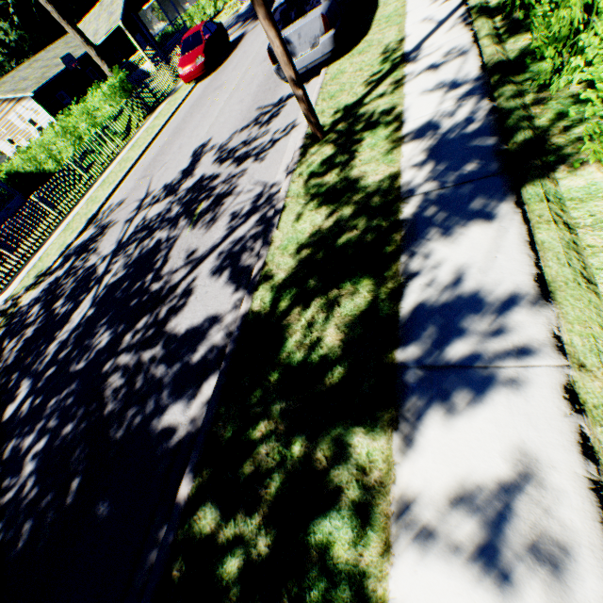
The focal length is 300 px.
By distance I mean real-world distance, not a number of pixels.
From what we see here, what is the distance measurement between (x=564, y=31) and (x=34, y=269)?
14.3m

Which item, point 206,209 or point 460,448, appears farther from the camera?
point 206,209

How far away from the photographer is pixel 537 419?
6.66 feet

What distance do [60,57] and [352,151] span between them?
135 feet

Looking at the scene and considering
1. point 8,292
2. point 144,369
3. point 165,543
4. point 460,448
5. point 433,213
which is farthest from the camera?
point 8,292

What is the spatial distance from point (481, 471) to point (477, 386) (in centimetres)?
58

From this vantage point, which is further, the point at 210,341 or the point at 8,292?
the point at 8,292

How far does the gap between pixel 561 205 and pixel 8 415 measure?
9.11 metres

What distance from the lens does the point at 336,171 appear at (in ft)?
15.9

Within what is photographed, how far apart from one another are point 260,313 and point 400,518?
8.37 ft

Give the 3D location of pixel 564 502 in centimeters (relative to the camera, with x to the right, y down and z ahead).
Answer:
(155, 118, 177)

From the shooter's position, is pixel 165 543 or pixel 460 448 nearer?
pixel 460 448

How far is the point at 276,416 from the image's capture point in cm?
296

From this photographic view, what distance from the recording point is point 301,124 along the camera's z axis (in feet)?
22.3

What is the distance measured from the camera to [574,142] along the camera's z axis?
10.5ft

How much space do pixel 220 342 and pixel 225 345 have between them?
0.38 feet

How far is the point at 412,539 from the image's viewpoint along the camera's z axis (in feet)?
6.56

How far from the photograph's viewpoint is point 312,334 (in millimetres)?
3297

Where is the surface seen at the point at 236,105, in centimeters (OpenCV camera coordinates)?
(-221, -661, 1020)

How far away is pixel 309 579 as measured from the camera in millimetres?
2131

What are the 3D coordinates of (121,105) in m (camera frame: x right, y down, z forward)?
(-9.61, -10.42, 16.06)

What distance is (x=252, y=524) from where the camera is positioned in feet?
8.25

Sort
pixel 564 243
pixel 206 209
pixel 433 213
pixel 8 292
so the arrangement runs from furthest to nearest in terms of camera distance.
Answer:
pixel 8 292, pixel 206 209, pixel 433 213, pixel 564 243
